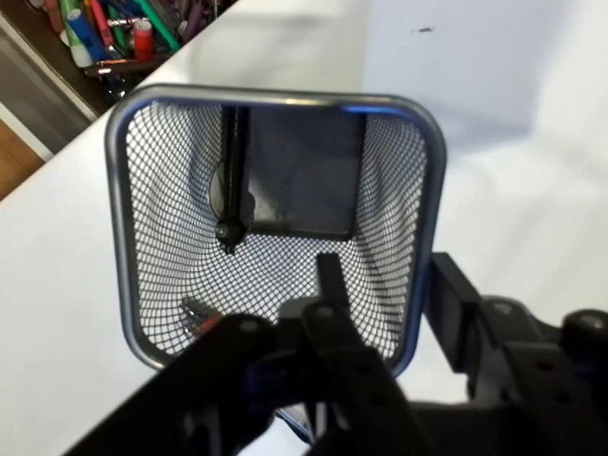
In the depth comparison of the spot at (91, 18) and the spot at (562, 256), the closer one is the spot at (562, 256).
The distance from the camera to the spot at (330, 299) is 136 mm.
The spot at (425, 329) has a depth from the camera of 326 mm.
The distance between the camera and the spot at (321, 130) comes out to 273 mm.
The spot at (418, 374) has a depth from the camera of 340 mm.
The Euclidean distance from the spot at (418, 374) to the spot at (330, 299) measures 228 mm.
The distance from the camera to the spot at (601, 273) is 324 mm.
